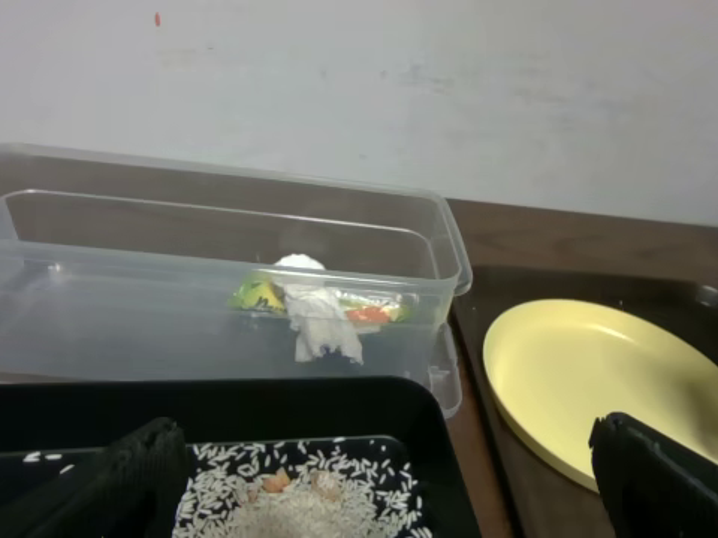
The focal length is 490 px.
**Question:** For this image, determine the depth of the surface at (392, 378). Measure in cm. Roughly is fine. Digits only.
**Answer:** 27

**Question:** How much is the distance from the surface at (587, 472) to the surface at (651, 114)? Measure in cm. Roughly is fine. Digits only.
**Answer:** 47

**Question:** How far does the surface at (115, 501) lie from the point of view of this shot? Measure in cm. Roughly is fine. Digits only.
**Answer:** 7

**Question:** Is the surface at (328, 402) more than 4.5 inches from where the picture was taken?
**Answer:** Yes.

